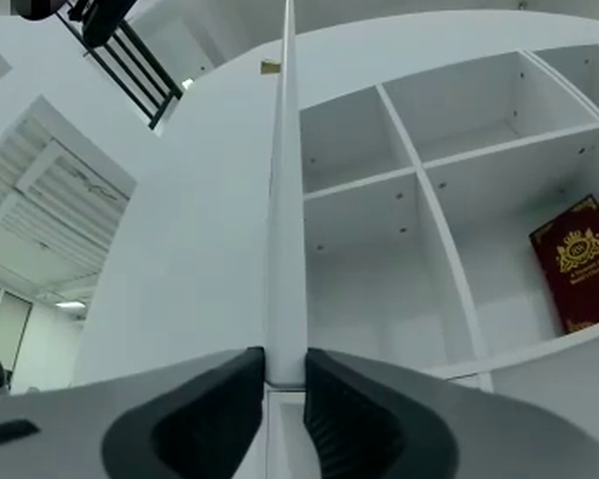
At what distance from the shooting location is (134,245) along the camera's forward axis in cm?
115.0

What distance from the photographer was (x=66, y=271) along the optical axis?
10.767 ft

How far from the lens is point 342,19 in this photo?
3.50 metres

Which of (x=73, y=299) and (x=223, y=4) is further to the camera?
(x=73, y=299)

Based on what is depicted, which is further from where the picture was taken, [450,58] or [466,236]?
[450,58]

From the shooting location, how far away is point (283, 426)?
325 millimetres

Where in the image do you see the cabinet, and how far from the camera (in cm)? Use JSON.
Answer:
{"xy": [455, 193], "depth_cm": 48.1}

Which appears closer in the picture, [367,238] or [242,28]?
[367,238]

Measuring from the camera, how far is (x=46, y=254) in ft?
9.19

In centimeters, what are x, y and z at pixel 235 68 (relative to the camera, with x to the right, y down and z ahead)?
(-54.0, -146.4, 193.7)

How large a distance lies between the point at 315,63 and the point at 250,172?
90.6cm

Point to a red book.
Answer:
(584,266)

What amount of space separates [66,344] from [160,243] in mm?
6686

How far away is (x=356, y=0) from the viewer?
3221 mm

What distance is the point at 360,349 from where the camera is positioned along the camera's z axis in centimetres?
54.7

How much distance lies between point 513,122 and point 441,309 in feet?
2.04

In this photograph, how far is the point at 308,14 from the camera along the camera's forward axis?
3419mm

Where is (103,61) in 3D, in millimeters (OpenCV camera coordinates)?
(-1518, -1369, 1457)

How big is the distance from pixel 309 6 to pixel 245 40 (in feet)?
4.05
